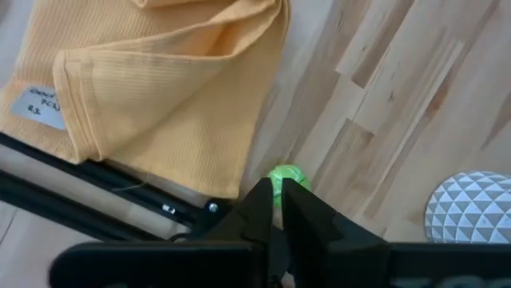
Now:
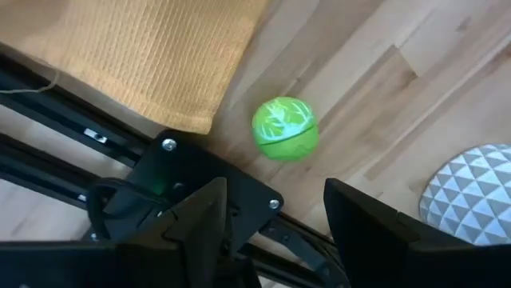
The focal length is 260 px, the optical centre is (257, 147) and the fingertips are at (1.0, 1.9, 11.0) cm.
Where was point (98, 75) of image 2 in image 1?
[170, 171]
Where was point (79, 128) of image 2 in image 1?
[159, 205]
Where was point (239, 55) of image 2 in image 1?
[248, 145]
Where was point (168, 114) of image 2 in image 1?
[211, 188]
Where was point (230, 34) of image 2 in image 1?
[241, 134]
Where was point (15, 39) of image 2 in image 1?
[128, 161]
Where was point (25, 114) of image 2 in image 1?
[129, 200]
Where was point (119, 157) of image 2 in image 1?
[183, 221]
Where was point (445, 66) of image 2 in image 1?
[392, 124]
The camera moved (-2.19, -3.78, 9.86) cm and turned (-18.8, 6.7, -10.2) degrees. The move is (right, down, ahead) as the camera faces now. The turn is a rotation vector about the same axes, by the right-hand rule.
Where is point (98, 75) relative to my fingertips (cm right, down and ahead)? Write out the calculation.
In image 1: (170, 171)
Lens distortion: small
Without the rotation = (170, 171) rotated by (18.8, -6.7, 10.2) degrees = (136, 63)
Disparity in x = 136 - 98 = 38 px
Pixels from centre = 136 - 257 = -121 px
Depth = (focal length * move right - pixels from centre * move ahead) / disparity = (260 * (-2.19) - (-121) * 9.86) / 38 = (-569.4 - (-1193.06)) / 38 = 623.66 / 38 = 16.4 cm
Right of the camera = (x - centre x) * depth / focal length = (98 - 257) * 16.4 / 260 = -10.0 cm
Down from the camera = (y - centre y) * depth / focal length = (75 - 147) * 16.4 / 260 = -4.5 cm
From the fingertips = (right, down, depth) - fingertips = (-10.0, -4.5, 16.4) - (1.0, 1.9, 11.0) = (-11.0, -6.4, 5.4) cm
Would the fingertips close on that exact spot? no
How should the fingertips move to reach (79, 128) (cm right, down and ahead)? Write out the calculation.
In image 1: (159, 205)
Lens distortion: small
Without the rotation = (159, 205) rotated by (18.8, -6.7, 10.2) degrees = (122, 98)
Disparity in x = 122 - 79 = 43 px
Pixels from centre = 122 - 257 = -135 px
Depth = (focal length * move right - pixels from centre * move ahead) / disparity = (260 * (-2.19) - (-135) * 9.86) / 43 = (-569.4 - (-1331.1)) / 43 = 761.7 / 43 = 17.7 cm
Right of the camera ~ -12.3 cm
Down from the camera ~ -1.3 cm
From the fingertips = (right, down, depth) - fingertips = (-12.3, -1.3, 17.7) - (1.0, 1.9, 11.0) = (-13.3, -3.2, 6.7) cm
Would the fingertips close on that exact spot? no
